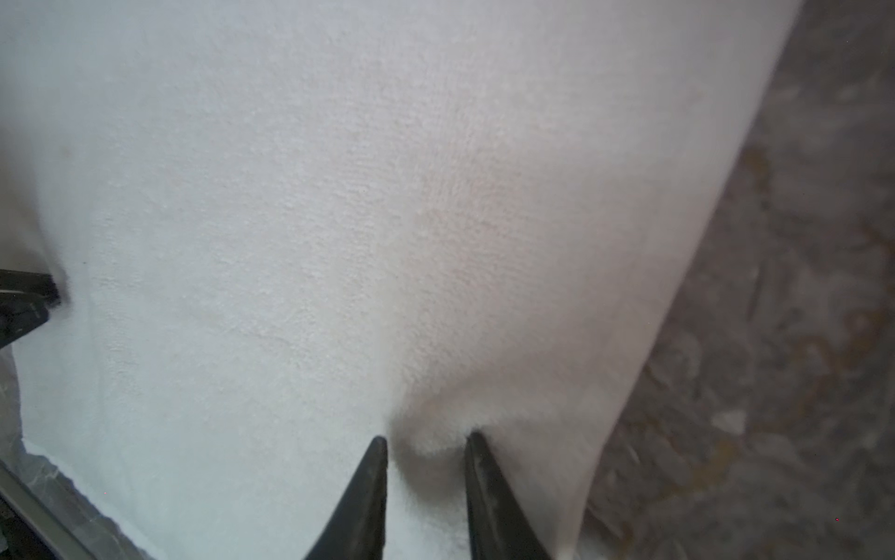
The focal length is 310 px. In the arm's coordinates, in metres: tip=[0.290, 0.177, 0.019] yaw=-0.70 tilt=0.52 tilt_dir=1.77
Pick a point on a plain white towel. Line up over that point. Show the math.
Plain white towel: at (374, 211)
Going straight down, the gripper lands at: (429, 445)
Gap right in the image ≈ -0.014 m
Gap up in the image ≈ 0.068 m
Image right, in the arm's axes = (cos(yaw), sin(yaw)) = (cos(-0.70), sin(-0.70)) = (0.765, -0.644)
Image up, in the arm's axes = (-sin(yaw), cos(yaw)) = (0.644, 0.765)
Move = gap right × image right + gap up × image up = -0.014 × (0.765, -0.644) + 0.068 × (0.644, 0.765) = (0.033, 0.061) m
Target = tip + move = (0.290, 0.177) + (0.033, 0.061) = (0.323, 0.238) m
Distance to move = √(0.033² + 0.061²) = 0.069 m
Already lined up (within 0.02 m)? 0.069 ≥ 0.02, so no
